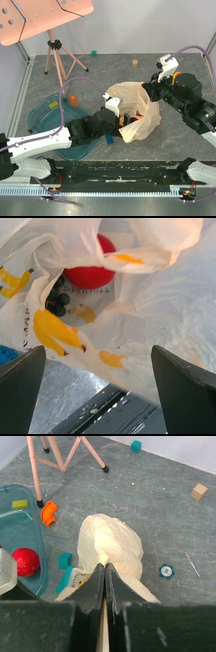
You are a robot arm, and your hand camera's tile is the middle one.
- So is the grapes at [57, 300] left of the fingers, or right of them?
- Left.
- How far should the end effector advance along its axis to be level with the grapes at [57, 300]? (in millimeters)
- 128 mm.
